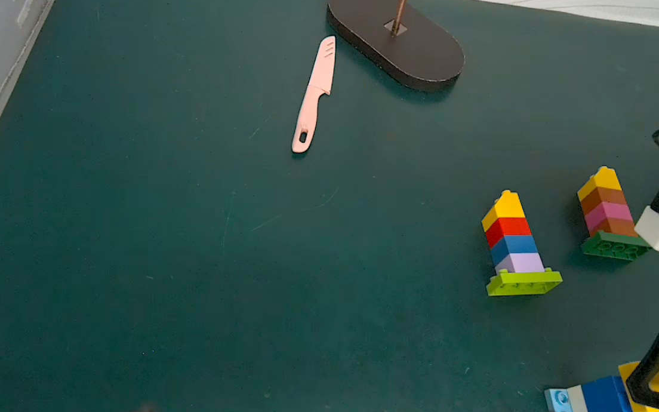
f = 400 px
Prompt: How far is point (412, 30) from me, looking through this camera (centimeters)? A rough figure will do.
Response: About 56 cm

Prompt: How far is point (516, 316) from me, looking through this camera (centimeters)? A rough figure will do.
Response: About 38 cm

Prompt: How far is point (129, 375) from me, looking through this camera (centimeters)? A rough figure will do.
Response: About 32 cm

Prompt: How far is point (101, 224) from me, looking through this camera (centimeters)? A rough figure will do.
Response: About 38 cm

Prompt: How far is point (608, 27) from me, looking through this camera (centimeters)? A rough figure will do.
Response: About 66 cm

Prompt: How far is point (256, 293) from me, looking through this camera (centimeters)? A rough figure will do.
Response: About 36 cm

